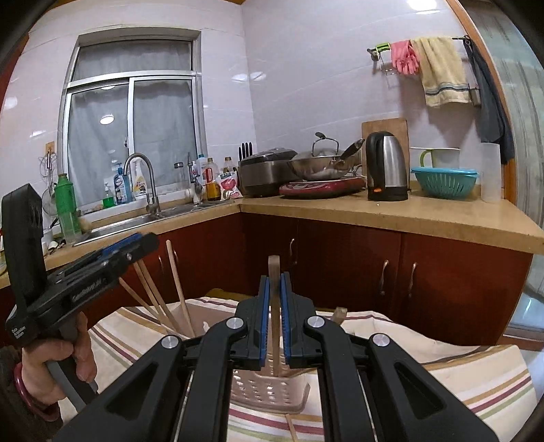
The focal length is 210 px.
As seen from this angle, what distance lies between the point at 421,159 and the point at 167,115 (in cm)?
169.5

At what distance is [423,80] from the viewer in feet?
1.93

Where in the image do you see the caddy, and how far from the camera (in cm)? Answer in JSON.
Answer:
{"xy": [269, 385], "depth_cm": 18.7}

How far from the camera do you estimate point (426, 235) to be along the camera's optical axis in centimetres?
38.8

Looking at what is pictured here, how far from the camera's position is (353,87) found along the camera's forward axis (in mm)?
934

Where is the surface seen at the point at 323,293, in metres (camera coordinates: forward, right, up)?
(0.688, 0.178, -0.252)

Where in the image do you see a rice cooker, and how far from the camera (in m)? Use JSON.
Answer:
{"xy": [262, 173], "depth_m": 1.030}

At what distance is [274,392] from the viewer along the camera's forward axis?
0.630 ft

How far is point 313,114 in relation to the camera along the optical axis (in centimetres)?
118.7

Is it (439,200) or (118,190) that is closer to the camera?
(439,200)

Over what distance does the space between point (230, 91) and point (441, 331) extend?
1.93 meters

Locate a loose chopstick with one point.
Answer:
(292, 428)

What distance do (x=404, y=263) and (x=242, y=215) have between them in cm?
72.5

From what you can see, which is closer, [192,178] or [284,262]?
[284,262]

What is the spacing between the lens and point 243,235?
39.82 inches

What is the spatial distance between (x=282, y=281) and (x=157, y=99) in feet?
5.93

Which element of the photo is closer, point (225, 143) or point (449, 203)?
point (449, 203)

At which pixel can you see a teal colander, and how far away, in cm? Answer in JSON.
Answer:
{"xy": [444, 182], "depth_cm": 52.4}

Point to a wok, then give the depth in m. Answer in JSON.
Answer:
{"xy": [321, 166], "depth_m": 0.837}

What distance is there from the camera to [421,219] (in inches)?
15.23

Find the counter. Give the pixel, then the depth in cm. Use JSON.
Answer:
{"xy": [410, 214], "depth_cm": 42.9}

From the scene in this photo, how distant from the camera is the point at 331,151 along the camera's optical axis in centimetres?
79.8

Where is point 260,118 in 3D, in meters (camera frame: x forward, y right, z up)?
(1.581, -0.099, 0.836)
